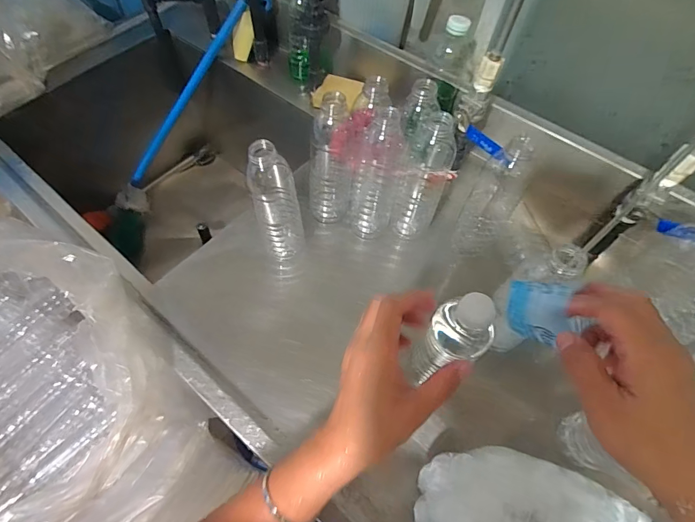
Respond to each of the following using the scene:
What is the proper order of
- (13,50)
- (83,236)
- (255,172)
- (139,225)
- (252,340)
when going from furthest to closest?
1. (139,225)
2. (13,50)
3. (83,236)
4. (252,340)
5. (255,172)

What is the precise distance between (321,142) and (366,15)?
1.185ft

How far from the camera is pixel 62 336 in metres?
0.666

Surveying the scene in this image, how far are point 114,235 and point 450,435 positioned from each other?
92.2 cm

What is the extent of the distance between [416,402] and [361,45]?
666mm

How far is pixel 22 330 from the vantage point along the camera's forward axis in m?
0.627

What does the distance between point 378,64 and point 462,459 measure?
0.649 meters

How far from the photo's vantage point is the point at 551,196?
736 mm

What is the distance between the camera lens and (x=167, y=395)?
488mm

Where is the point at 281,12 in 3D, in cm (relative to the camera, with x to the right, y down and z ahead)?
(-13.3, -49.3, 80.2)

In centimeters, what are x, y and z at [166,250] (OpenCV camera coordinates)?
(-53.8, -3.1, 115.4)

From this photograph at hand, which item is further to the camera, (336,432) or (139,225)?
(139,225)

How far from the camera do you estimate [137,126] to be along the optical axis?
0.970m

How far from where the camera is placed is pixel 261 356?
1.868 feet

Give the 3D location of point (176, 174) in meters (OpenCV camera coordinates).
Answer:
(-0.497, -0.247, 1.135)

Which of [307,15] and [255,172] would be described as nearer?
[255,172]

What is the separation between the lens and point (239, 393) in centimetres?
51.6

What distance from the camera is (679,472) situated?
0.731 feet

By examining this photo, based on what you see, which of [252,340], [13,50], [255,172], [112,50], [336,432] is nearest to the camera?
[336,432]

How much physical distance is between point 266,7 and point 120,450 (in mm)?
788

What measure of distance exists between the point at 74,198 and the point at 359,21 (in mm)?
747

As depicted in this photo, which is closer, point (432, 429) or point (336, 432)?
point (336, 432)

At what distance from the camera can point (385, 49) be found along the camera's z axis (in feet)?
2.348
